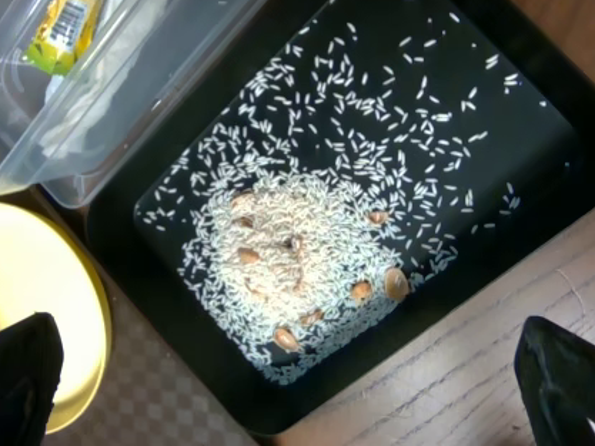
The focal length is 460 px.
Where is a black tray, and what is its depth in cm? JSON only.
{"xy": [570, 160], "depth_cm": 25.0}
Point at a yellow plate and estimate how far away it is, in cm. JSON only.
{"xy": [3, 268], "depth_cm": 36.5}
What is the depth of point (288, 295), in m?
0.303
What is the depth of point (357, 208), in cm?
28.4
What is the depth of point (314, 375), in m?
0.305
